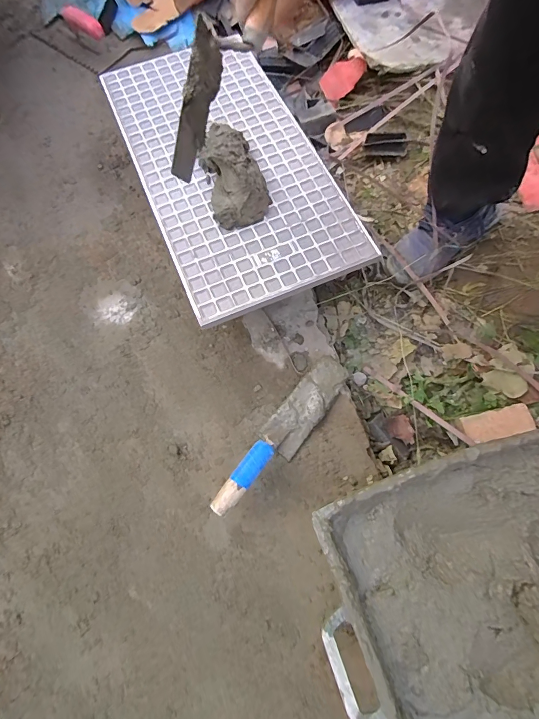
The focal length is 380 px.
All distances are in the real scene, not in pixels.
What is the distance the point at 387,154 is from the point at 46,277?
0.772 m

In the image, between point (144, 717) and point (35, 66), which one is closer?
point (144, 717)

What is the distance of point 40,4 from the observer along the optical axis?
988mm

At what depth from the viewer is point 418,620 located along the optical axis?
0.447 metres

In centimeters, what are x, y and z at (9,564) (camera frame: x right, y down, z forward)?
(-40.0, 31.5, 57.7)

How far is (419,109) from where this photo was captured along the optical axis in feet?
2.775

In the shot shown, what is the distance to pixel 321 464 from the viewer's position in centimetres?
59.7

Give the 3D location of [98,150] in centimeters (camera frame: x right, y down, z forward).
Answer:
(-38.1, -46.7, 83.7)

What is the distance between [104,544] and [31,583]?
11.9 centimetres

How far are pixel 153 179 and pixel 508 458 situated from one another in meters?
0.695

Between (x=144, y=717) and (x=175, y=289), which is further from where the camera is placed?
(x=175, y=289)

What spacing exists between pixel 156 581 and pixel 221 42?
2.319 ft

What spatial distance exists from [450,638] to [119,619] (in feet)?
1.448

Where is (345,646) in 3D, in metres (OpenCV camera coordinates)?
(0.106, 0.398, 0.520)

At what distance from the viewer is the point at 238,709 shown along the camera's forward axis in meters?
0.497

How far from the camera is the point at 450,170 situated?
0.581 meters

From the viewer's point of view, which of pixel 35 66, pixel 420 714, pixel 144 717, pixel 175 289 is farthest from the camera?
pixel 35 66

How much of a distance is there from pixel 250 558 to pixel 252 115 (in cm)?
75.6

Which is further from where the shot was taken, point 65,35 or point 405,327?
point 65,35

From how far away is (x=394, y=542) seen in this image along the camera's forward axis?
1.587ft

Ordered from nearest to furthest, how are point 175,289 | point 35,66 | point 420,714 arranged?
point 420,714 → point 175,289 → point 35,66

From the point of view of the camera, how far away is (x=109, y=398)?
648 millimetres

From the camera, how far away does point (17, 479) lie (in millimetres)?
619
